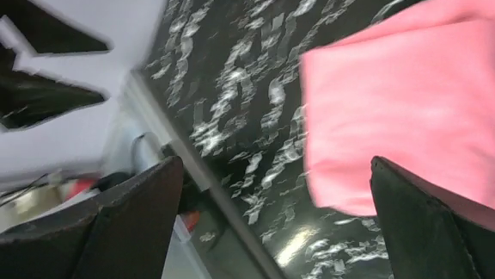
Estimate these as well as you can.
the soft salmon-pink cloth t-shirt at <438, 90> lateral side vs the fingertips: right
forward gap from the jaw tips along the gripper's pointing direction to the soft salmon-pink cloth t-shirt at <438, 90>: 126 mm
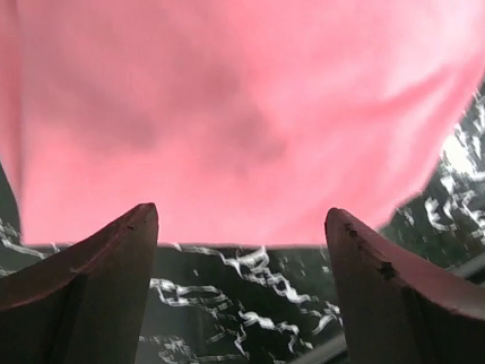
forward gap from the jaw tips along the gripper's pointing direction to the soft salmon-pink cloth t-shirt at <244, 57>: 46 mm
